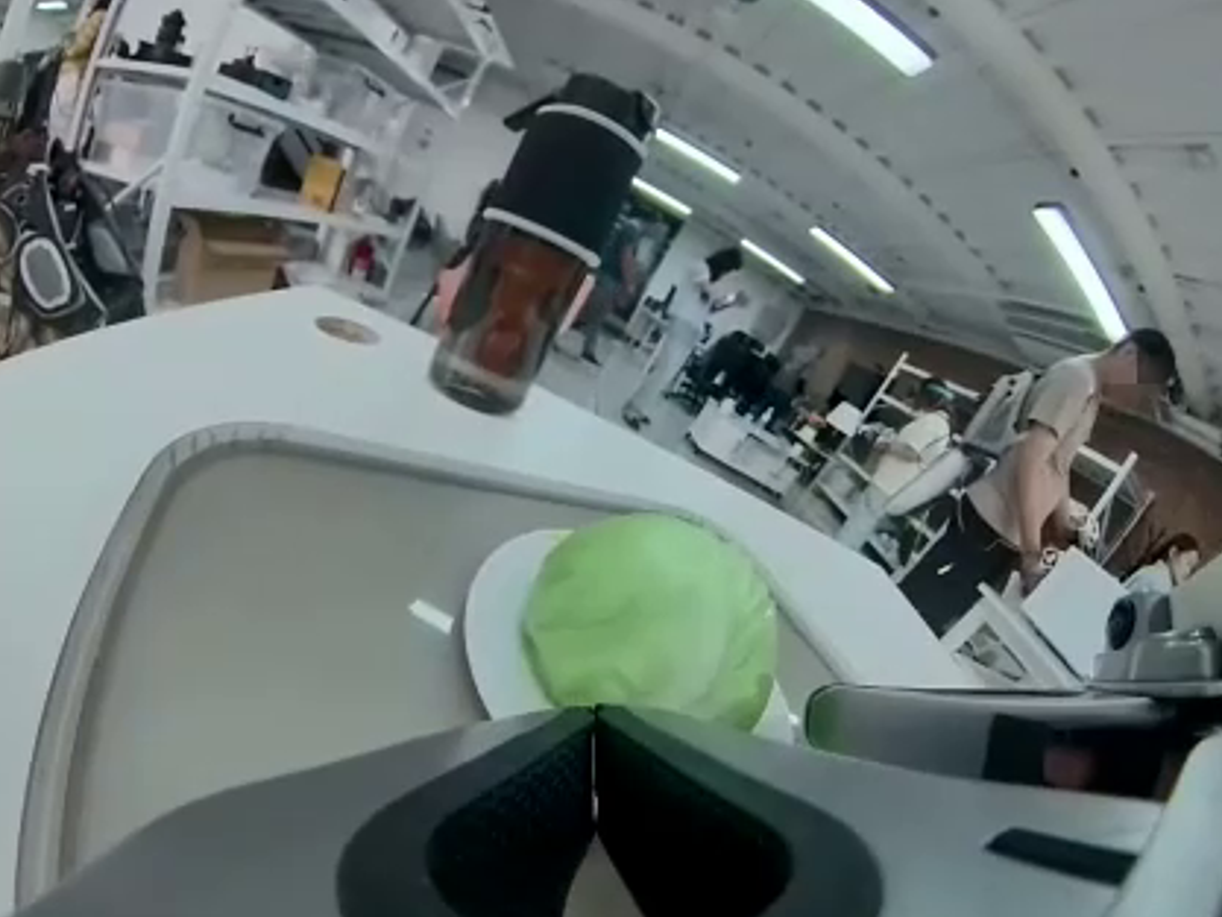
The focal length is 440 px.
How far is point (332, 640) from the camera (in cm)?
12.8
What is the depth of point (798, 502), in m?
4.143
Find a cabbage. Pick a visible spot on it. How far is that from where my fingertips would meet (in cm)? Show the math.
Where the fingertips would meet: at (622, 689), depth: about 11.0 cm
Cabbage: at (652, 622), depth: about 12.5 cm
Forward = object depth - fingertip depth = 12.5 - 11.0 = 1.5 cm
Right of the fingertips: about 0.9 cm
Down from the fingertips: about -1.3 cm
Straight-line distance = sqrt(forward^2 + right^2 + down^2) = sqrt(1.5^2 + 0.9^2 + (-1.3)^2) = 2.2 cm
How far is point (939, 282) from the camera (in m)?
3.850
